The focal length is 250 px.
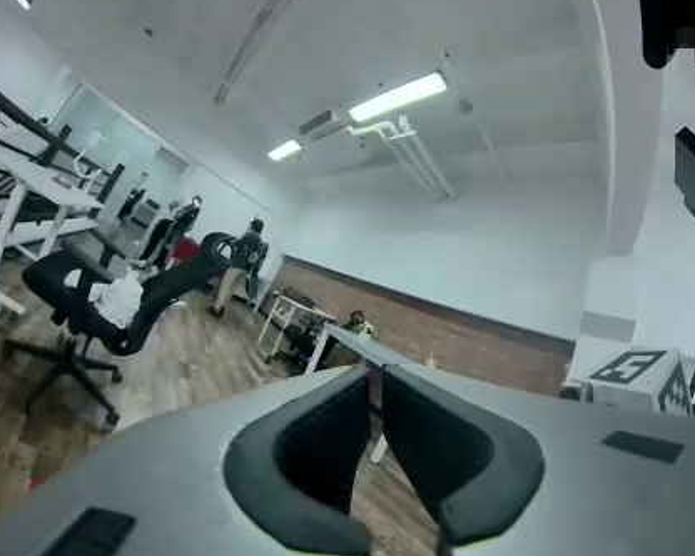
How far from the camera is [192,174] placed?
428.8 cm

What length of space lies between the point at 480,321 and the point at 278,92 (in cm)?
418.3

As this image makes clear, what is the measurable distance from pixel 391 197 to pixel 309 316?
2.145 m

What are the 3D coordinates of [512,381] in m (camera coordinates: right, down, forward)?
(1.396, 0.946, 1.899)

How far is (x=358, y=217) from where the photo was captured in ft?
13.499

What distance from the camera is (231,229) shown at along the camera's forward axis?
4.977 m

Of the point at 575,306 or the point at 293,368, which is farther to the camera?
the point at 293,368

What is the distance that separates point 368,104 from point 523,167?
187.1 centimetres

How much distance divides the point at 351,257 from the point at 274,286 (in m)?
2.366

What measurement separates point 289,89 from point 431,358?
4.039 metres

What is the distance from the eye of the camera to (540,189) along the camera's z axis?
2.146 m

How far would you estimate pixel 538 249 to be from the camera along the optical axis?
2.026 m

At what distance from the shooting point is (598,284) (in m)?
1.382

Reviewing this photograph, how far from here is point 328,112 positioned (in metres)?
2.562

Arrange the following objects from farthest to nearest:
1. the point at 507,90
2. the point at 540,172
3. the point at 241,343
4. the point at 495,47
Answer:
the point at 241,343 > the point at 540,172 > the point at 507,90 > the point at 495,47

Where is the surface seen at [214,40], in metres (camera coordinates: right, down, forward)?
(-2.116, -3.448, 2.600)

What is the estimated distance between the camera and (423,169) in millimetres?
2649

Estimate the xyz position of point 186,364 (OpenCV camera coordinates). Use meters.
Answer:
(-1.304, 0.730, 1.883)

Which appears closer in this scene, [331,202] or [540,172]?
[540,172]

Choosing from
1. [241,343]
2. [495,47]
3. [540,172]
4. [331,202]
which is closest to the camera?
[495,47]

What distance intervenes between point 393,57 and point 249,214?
13.611ft

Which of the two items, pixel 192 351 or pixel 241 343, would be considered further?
pixel 241 343

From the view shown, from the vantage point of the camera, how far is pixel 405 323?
9.600 feet
